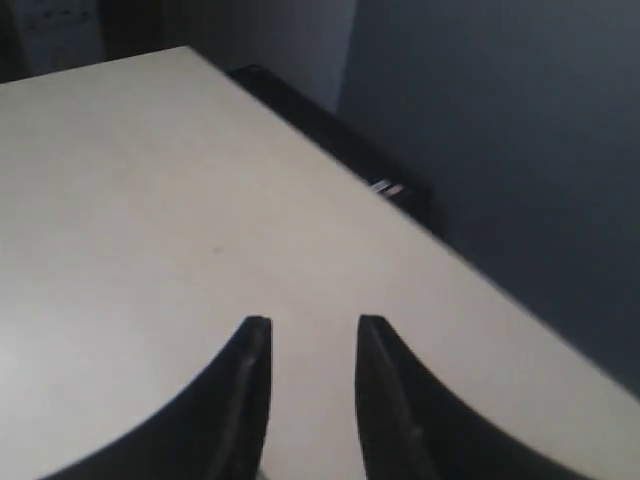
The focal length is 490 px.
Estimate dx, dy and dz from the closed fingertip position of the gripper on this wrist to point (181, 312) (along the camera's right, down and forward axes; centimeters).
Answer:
(-11.7, 4.9, 30.4)

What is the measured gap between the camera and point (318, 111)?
3.500ft

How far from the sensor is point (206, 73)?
733mm

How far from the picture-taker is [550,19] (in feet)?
2.001

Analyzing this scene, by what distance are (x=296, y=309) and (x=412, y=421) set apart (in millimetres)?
372

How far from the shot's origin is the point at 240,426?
0.075 m

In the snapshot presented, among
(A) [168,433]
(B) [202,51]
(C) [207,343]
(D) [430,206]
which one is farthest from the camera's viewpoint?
(B) [202,51]

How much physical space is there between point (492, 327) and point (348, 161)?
54.0 centimetres

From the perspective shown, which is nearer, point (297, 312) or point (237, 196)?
point (297, 312)

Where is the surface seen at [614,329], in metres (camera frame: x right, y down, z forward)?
(0.408, 0.153, 0.686)

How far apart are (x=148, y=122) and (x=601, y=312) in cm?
66.2

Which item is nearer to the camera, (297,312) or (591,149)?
(297,312)

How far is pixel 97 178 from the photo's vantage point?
20.99 inches

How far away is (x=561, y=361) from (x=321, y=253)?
238 millimetres

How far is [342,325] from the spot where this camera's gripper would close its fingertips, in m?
0.322

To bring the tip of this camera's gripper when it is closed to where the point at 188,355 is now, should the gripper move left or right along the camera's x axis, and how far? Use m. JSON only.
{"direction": "left", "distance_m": 0.103}

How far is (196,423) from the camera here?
0.072m

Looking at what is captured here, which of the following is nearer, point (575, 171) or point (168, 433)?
point (168, 433)

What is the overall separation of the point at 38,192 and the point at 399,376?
0.516 metres

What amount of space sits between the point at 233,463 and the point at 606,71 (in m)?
0.652

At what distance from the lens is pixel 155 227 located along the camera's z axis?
49.1 cm

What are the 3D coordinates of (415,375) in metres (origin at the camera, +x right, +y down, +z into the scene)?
(0.017, 0.028, 0.089)

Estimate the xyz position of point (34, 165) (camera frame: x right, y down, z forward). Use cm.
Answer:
(-30.6, -5.7, 53.5)

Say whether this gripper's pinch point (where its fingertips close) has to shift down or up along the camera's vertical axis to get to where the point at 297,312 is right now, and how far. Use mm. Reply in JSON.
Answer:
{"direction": "down", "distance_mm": 52}

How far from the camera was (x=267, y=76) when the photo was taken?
1.152 meters

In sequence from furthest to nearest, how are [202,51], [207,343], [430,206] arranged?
[202,51], [430,206], [207,343]

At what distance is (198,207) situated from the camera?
52.0 centimetres
